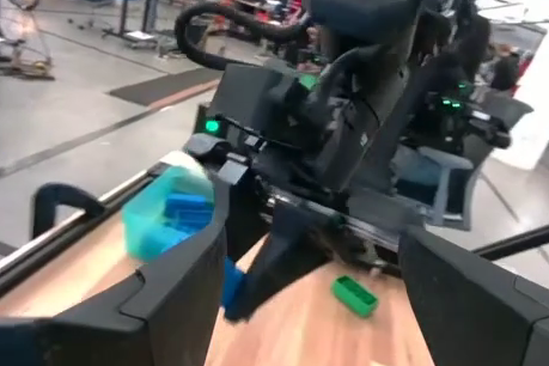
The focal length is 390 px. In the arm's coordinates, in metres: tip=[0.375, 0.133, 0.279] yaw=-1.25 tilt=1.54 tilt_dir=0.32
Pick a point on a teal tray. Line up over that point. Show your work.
Teal tray: pixel (145, 232)
Where the gripper would land: below the picture
Gap right in the picture: about -0.138 m
Gap up in the picture: about 0.346 m
Picture right, in the arm's axes = (cos(yaw), sin(yaw)) = (cos(-1.25), sin(-1.25)) = (0.315, -0.949)
Picture up, in the arm's axes = (-sin(yaw), cos(yaw)) = (0.949, 0.315)
Move = gap right * picture right + gap up * picture up = -0.138 * (0.315, -0.949) + 0.346 * (0.949, 0.315) = (0.285, 0.240) m
New position = tip + move = (0.375, 0.133) + (0.285, 0.240) = (0.660, 0.373) m
Distance to move = sqrt(0.285^2 + 0.240^2) = 0.373 m
Lined up already (within 0.02 m)? 0.373 >= 0.02, so no
